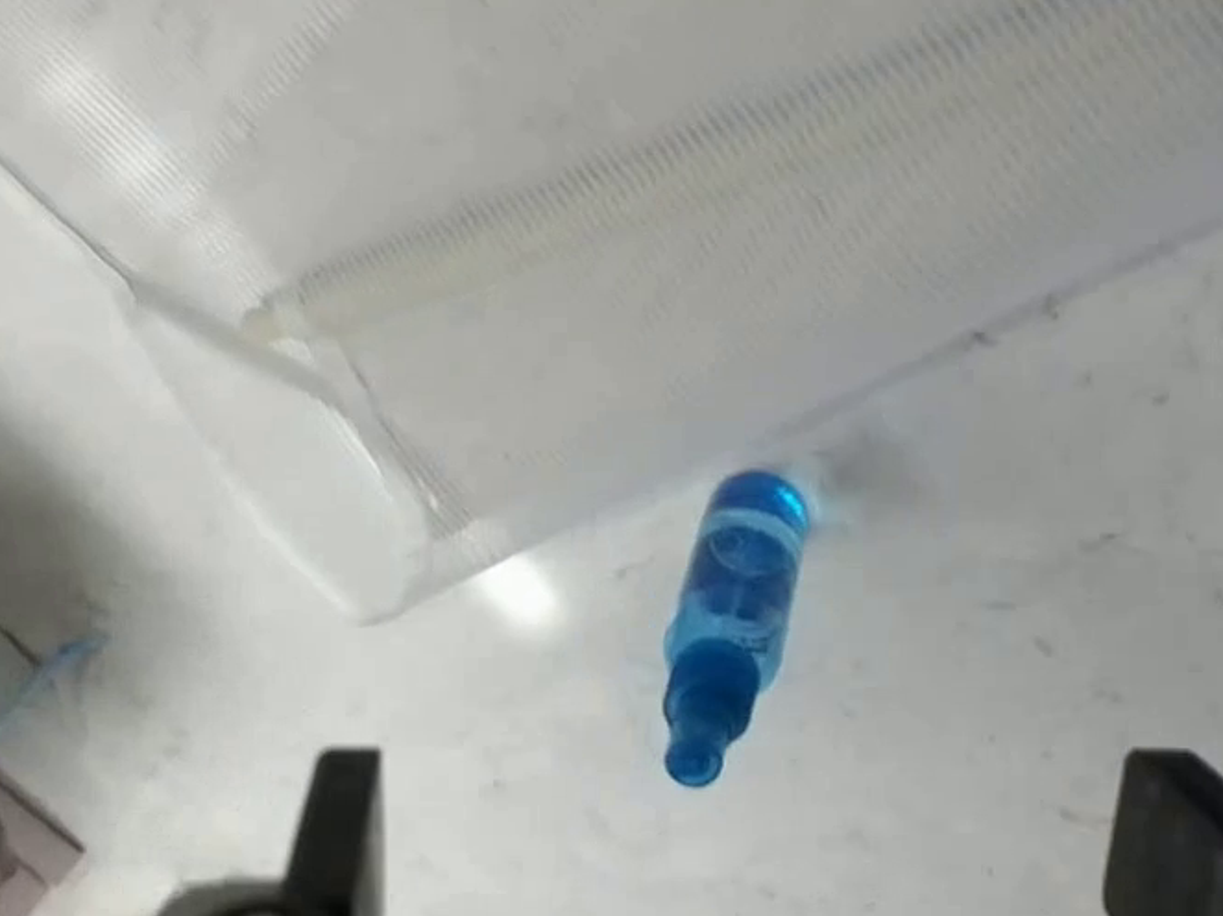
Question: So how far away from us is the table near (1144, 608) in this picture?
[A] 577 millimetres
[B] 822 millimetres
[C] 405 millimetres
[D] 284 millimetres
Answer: C

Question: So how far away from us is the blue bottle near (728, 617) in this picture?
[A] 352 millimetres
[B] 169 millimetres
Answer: A

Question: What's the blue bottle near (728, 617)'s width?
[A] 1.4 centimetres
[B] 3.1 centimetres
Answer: B

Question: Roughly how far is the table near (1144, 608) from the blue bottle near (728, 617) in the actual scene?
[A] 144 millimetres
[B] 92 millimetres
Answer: A

